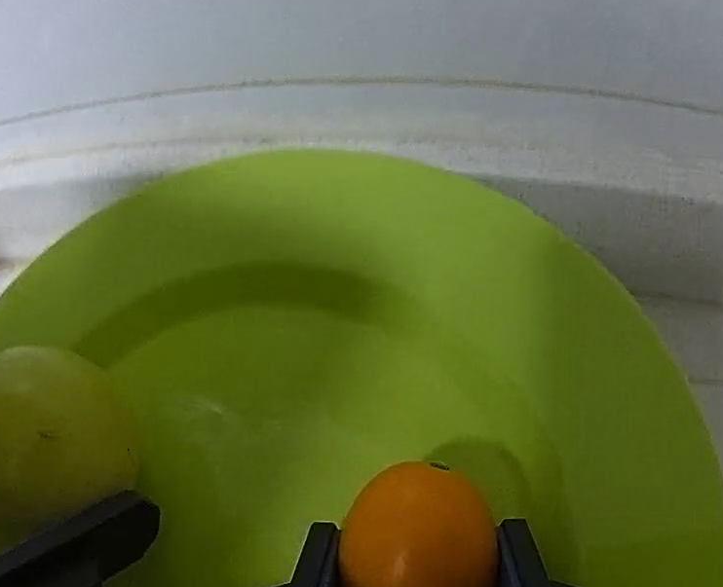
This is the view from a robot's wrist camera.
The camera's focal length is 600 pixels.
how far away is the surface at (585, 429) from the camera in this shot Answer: around 0.120 m
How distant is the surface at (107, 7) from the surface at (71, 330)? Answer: around 0.095 m
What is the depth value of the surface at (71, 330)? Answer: around 0.163 m
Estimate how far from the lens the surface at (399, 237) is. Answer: around 0.150 m
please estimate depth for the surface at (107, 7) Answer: around 0.150 m
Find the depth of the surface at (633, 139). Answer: around 0.147 m
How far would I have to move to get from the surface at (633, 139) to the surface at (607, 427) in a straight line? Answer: around 0.079 m
